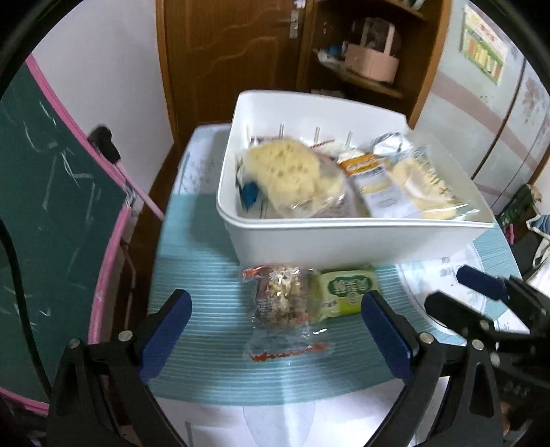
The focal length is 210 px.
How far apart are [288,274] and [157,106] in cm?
133.5

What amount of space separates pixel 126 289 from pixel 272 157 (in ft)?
3.02

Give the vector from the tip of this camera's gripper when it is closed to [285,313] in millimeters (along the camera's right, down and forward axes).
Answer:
(9, 24, 18)

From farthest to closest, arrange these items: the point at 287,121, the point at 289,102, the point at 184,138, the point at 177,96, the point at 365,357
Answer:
the point at 184,138
the point at 177,96
the point at 287,121
the point at 289,102
the point at 365,357

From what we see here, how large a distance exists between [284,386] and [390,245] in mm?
146

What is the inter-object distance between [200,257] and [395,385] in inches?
9.01

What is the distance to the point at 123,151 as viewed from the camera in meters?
0.73

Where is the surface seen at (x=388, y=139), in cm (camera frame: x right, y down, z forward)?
(16.7, -13.8, 25.4)

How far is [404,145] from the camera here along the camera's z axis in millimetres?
252

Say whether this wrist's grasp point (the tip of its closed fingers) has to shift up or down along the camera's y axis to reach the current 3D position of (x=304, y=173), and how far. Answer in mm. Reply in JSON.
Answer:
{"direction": "up", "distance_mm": 83}

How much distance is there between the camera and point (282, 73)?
39.70 inches

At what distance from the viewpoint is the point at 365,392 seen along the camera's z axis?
0.13 m

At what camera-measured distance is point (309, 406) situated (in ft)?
0.42

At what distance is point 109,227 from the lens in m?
0.34

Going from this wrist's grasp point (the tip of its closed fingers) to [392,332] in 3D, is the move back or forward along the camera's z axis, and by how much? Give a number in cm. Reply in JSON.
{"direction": "back", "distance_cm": 5.9}

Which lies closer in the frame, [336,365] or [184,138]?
[336,365]

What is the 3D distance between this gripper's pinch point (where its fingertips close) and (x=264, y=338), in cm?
5.6

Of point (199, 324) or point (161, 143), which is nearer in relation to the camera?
point (199, 324)

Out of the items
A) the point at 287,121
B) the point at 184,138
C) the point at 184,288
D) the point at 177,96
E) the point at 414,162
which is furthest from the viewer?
the point at 184,138

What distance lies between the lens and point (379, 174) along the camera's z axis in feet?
0.66

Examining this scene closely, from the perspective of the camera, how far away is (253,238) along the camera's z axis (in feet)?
0.45

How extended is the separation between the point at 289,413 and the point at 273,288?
0.11 metres

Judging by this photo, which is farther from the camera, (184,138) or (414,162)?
(184,138)

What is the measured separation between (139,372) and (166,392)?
121 millimetres

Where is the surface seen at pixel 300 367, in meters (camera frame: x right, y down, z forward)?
(0.022, 0.109, 0.148)

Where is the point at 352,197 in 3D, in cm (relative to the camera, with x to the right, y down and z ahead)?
(7.7, -3.5, 19.5)

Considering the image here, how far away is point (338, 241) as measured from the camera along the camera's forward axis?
5.77 inches
